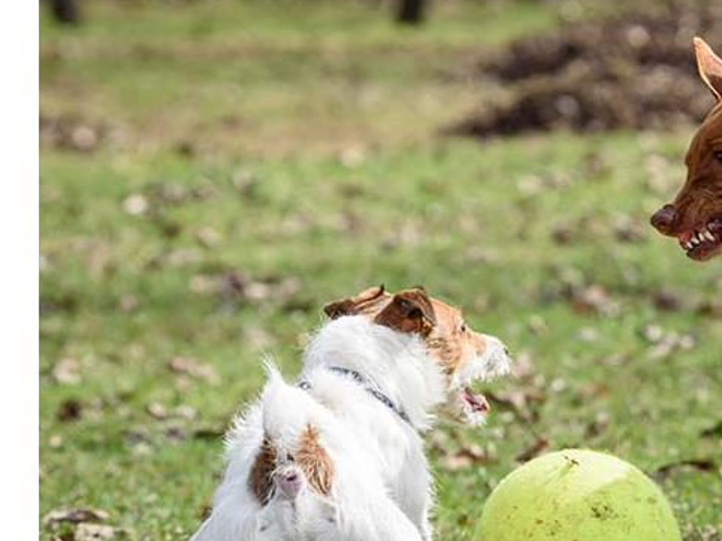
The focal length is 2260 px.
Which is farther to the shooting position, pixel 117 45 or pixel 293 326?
pixel 117 45

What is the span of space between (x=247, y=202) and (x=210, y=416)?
3.89m

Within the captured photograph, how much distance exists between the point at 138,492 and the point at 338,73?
7558 millimetres

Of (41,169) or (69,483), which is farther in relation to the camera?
(41,169)

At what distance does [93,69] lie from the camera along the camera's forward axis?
16.5m

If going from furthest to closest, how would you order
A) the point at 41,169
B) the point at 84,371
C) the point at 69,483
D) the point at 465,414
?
the point at 41,169, the point at 84,371, the point at 69,483, the point at 465,414

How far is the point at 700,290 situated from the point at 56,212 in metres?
4.22

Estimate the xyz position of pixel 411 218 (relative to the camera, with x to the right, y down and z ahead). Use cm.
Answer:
(30, -30, 1344)

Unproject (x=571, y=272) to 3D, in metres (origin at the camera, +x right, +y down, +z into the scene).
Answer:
(1.14, 0.01, 12.34)

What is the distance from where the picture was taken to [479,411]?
264 inches

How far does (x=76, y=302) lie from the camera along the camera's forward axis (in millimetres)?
12591

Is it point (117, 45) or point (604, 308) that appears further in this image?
point (117, 45)

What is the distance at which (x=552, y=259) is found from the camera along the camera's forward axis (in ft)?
41.4

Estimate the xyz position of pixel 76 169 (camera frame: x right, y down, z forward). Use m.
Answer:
(-1.81, -0.65, 15.02)

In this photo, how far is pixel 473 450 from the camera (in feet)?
30.2

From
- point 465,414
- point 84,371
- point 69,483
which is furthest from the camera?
point 84,371

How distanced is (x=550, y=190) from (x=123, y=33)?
4.44m

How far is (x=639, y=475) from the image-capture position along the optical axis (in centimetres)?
616

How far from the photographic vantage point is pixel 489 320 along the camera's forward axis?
1158 cm

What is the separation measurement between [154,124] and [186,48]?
1.27 m

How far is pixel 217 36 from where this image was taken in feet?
54.8

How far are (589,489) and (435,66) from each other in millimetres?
10306

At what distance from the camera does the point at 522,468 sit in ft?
20.4
